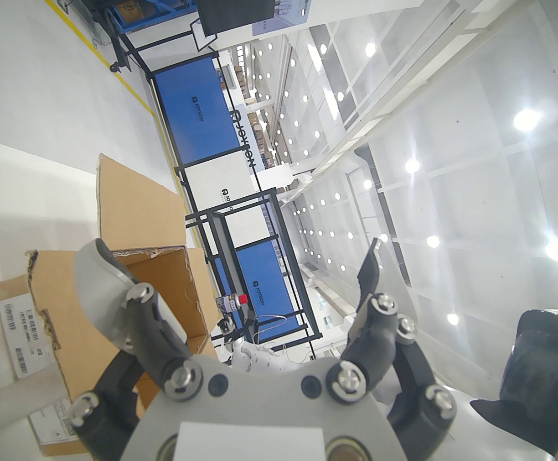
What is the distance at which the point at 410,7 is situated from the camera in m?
3.03

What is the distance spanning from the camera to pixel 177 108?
10.131ft

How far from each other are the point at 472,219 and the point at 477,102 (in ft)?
6.40

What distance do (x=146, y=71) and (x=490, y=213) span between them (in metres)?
5.92

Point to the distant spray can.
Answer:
(231, 303)

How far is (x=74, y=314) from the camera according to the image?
220mm

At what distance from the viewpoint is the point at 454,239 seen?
165.98 inches

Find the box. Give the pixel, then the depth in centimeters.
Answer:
(163, 279), 52.5 centimeters

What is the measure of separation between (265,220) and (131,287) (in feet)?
10.54

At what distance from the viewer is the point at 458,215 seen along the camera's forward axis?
4079 millimetres

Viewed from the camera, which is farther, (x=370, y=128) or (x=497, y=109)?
(x=370, y=128)

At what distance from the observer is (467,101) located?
11.928 ft

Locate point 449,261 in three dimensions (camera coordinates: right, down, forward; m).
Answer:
(3.357, 0.614, 4.354)

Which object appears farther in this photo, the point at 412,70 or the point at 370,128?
the point at 370,128

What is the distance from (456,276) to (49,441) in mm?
5571

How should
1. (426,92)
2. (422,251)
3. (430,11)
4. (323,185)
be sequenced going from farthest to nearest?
1. (323,185)
2. (422,251)
3. (426,92)
4. (430,11)

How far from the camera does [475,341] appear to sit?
419.1 centimetres

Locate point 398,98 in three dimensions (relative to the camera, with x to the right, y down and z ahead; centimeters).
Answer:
(228.7, -250.9, 417.3)

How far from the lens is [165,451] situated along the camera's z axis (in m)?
0.05
